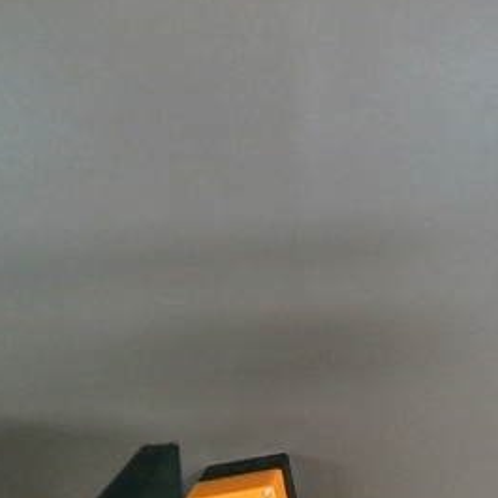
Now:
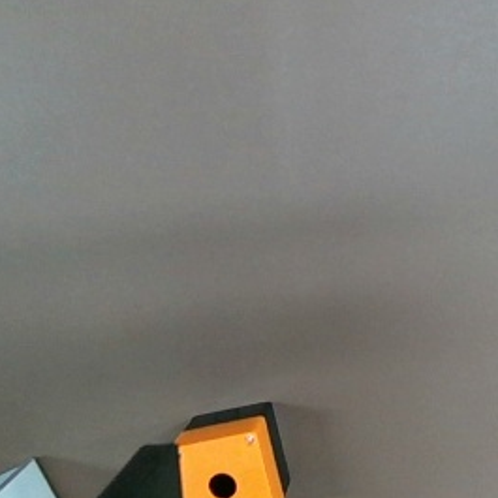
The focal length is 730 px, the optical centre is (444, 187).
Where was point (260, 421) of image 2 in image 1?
[276, 475]
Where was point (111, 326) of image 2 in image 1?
[128, 371]
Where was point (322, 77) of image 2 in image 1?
[349, 126]
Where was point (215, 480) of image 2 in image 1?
out of view
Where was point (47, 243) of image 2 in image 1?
[67, 286]
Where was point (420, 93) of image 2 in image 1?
[446, 143]
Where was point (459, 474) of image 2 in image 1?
out of view
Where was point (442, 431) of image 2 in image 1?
[461, 487]
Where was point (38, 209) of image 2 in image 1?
[59, 251]
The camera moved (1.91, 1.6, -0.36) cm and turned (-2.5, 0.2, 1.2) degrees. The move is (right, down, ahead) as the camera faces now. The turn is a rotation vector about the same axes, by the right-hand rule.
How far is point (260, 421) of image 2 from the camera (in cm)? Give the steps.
Match in image 1: (276, 475)
Lens distortion: small
Corrected for the turn = (276, 475) rotated by (2.5, -0.2, -1.2) degrees = (282, 442)
Parallax in x = 282 - 260 = 22 px
Pixels from centre = 282 - 444 = -162 px
Depth = (focal length · move right - pixels from centre · move ahead) / parallax = (730 · 1.91 - (-162) · (-0.36)) / 22 = (1394.3 - 58.32) / 22 = 1335.98 / 22 = 60.7 cm
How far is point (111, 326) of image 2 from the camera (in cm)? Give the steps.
Match in image 1: (128, 371)
Lens distortion: small
Corrected for the turn = (128, 371) rotated by (2.5, -0.2, -1.2) degrees = (132, 344)
Parallax in x = 132 - 111 = 21 px
Pixels from centre = 132 - 444 = -312 px
Depth = (focal length · move right - pixels from centre · move ahead) / parallax = (730 · 1.91 - (-312) · (-0.36)) / 21 = (1394.3 - 112.32) / 21 = 1281.98 / 21 = 61.0 cm
